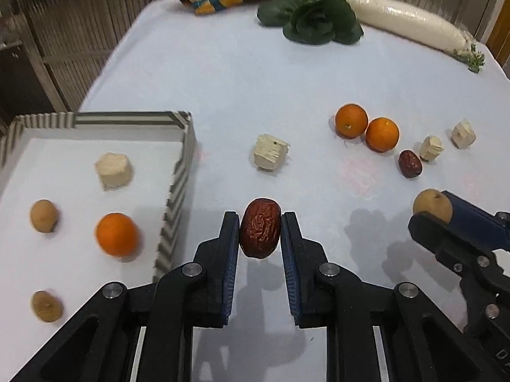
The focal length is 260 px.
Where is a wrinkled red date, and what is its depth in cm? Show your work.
Pixel: (260, 227)
Edge pixels: (255, 258), (265, 198)
Size in pixels = √((265 − 255)² + (258 − 198)²) = 61 px
Actual size ≈ 2.9 cm
Distance from the camera = focal length × actual size / size in pixels = 260 × 2.9 / 61 = 12.4 cm
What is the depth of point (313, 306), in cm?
6.7
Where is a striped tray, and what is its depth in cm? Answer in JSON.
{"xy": [168, 128], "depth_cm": 22.1}
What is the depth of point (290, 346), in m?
0.138
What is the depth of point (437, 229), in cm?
10.6
